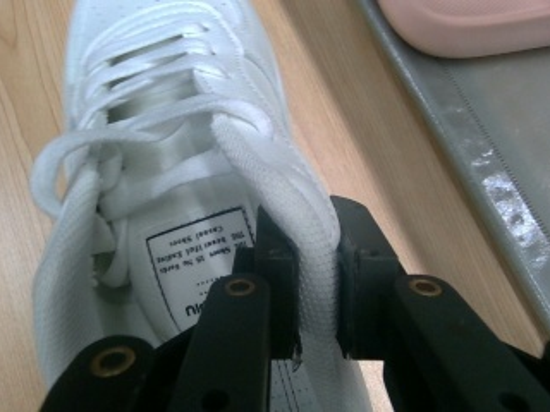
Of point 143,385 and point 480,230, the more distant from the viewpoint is point 480,230.
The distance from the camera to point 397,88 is 8.7 inches.
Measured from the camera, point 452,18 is 7.8 inches away.
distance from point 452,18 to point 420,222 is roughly 4.4 inches
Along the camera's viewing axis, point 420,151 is 8.3 inches out.
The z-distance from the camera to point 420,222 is 8.0 inches.
